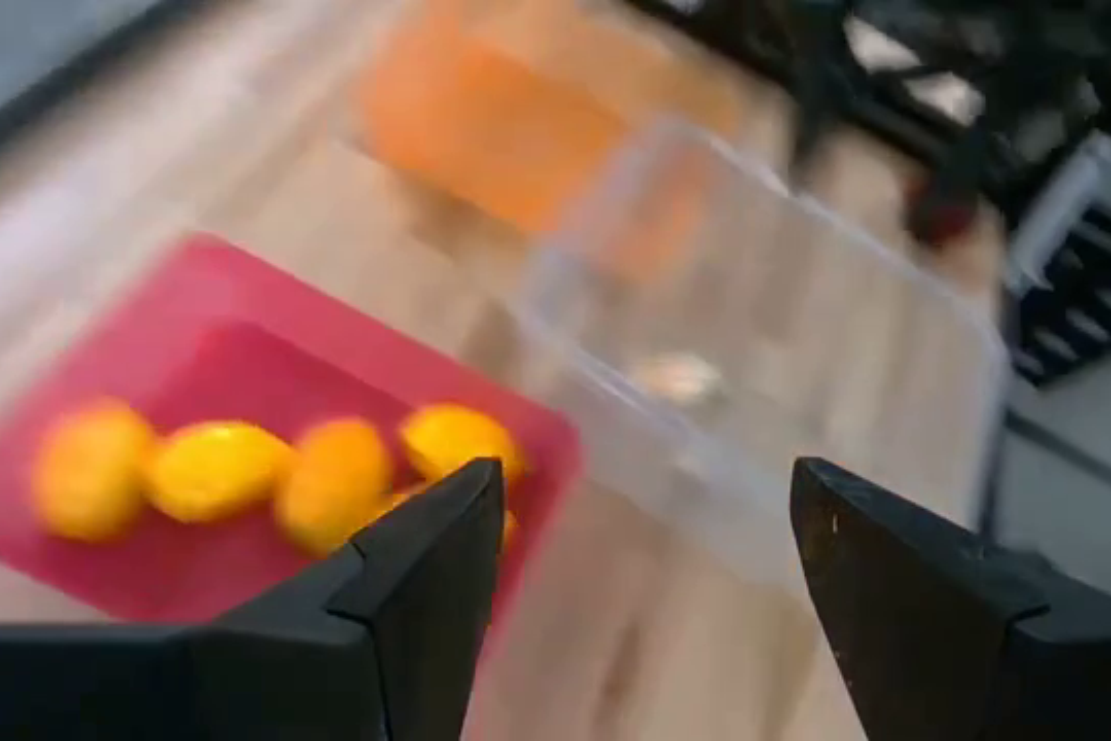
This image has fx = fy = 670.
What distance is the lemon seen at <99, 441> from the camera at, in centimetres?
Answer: The lemon seen at <99, 441> sits about 32.9 centimetres away.
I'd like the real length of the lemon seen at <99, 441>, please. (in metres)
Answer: I make the lemon seen at <99, 441> about 0.071 metres.
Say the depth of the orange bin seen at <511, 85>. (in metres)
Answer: 0.580 metres or so.
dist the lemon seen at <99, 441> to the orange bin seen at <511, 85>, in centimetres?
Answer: Straight line: 41.8 centimetres.
